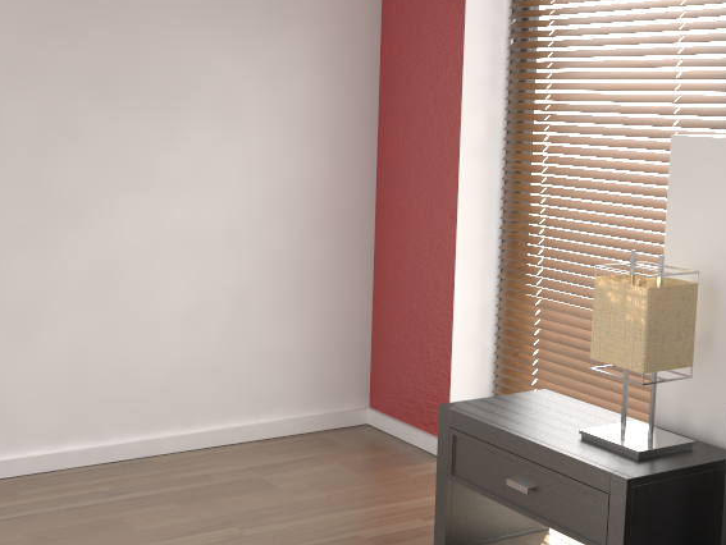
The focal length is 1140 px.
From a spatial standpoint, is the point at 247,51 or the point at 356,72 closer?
the point at 247,51

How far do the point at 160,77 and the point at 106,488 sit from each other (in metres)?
1.39

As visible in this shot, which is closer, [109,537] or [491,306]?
[109,537]

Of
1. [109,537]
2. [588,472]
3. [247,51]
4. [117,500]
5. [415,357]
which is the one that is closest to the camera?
[588,472]

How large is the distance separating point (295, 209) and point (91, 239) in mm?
805

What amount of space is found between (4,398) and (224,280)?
88cm

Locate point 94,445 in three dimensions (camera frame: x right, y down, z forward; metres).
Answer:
(-0.93, 0.60, 3.90)

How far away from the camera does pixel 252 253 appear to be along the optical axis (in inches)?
163

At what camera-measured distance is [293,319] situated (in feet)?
14.1

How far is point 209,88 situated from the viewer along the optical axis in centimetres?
395

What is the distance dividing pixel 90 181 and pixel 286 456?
3.95ft

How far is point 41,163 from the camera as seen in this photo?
365 cm

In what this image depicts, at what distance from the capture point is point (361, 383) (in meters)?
4.51

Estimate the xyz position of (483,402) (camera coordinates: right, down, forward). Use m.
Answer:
(0.34, 0.37, 3.31)

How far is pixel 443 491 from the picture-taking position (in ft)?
10.7

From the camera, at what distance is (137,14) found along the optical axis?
3758mm

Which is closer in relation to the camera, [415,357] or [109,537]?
[109,537]

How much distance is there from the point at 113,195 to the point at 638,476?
6.49 feet

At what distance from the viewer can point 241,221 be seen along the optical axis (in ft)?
13.4

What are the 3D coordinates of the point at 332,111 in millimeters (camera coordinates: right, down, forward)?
(-116, -603, 4249)

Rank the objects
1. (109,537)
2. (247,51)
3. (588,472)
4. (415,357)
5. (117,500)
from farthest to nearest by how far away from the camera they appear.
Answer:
1. (415,357)
2. (247,51)
3. (117,500)
4. (109,537)
5. (588,472)

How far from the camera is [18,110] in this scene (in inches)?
141

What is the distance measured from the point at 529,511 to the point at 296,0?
206cm
